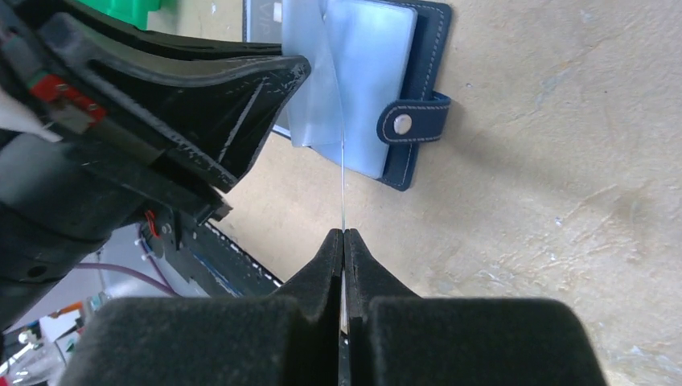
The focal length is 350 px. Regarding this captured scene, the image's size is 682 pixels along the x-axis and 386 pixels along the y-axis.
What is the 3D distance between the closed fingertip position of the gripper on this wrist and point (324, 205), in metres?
0.123

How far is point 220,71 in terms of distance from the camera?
15.1 cm

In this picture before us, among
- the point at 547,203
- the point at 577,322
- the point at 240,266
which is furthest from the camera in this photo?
the point at 240,266

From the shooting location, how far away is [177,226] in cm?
44.8

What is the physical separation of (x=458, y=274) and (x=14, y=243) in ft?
0.691

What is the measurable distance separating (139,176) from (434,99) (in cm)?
14.4

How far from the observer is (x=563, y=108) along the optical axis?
152 mm

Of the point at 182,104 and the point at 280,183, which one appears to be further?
the point at 280,183

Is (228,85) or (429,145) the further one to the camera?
(429,145)

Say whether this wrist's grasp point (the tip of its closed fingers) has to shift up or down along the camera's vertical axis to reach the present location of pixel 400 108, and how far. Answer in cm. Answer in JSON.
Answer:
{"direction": "up", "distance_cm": 5.4}

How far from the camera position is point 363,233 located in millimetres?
254

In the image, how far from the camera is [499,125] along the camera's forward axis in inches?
6.76

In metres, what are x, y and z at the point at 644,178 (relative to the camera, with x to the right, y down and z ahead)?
(0.122, -0.009, 0.142)

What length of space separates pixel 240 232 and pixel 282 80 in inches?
8.60

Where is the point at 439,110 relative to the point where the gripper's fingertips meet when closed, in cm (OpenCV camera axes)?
(4.7, -5.9, 2.2)

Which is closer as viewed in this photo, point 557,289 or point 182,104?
point 182,104

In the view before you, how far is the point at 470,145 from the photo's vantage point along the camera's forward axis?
0.184 metres

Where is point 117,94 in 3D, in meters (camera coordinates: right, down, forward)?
(-0.076, -0.034, 0.114)

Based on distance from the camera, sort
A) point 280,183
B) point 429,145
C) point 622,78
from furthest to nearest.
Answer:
point 280,183
point 429,145
point 622,78

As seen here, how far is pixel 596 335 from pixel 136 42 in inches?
9.90

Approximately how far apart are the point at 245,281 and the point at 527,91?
1.086 feet

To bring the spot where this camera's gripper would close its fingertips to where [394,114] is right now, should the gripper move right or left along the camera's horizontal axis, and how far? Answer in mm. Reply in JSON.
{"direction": "right", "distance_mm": 22}

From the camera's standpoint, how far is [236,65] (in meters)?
0.159

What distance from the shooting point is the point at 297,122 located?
24.4cm

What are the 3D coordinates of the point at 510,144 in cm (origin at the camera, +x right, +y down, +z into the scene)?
(8.0, -2.7, 17.1)

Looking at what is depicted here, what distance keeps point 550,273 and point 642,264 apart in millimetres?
38

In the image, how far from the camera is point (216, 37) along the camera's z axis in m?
0.291
